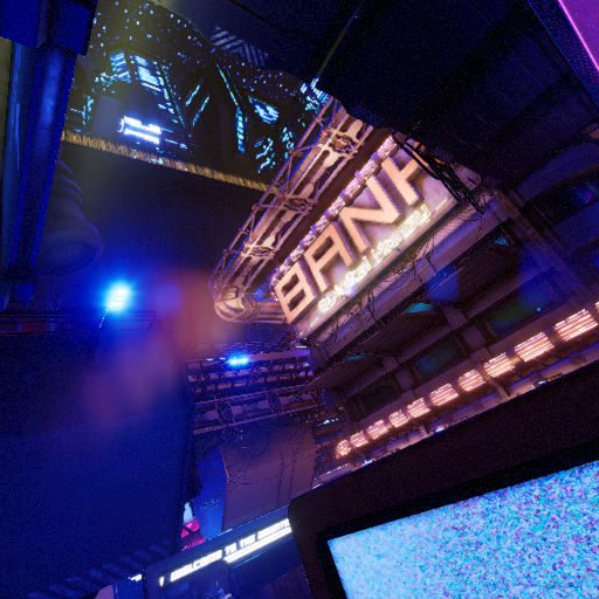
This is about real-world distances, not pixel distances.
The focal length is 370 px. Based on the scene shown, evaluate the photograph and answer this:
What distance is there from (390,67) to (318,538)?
1075cm

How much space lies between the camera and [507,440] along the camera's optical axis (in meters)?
1.77

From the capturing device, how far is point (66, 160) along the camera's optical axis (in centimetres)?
6823

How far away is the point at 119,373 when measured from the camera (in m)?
10.7

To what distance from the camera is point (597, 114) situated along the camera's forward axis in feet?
47.1

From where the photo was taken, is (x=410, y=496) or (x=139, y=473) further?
(x=139, y=473)

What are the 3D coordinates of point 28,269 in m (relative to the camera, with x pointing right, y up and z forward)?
(-5.15, 0.58, 7.09)

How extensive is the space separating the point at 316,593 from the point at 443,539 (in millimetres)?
1226

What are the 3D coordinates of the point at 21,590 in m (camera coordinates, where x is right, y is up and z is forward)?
(-6.73, -7.02, 9.21)

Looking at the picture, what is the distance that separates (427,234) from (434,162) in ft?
25.3

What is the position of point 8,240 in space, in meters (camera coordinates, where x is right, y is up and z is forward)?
(-5.40, 1.11, 6.91)

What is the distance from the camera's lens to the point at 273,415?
107 feet

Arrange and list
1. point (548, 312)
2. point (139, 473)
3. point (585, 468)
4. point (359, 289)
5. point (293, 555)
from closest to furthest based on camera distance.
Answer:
1. point (585, 468)
2. point (139, 473)
3. point (293, 555)
4. point (548, 312)
5. point (359, 289)

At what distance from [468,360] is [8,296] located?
19.0 metres

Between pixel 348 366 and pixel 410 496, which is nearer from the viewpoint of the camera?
pixel 410 496

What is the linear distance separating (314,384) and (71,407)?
48.8 feet

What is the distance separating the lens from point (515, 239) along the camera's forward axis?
59.5ft

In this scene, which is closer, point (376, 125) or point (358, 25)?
point (358, 25)

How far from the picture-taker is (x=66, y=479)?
9.38 m

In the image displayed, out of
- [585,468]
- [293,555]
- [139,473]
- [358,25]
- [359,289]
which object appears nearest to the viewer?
[585,468]

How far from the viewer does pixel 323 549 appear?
8.85ft

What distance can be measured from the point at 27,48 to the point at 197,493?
12365mm

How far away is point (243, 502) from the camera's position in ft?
107
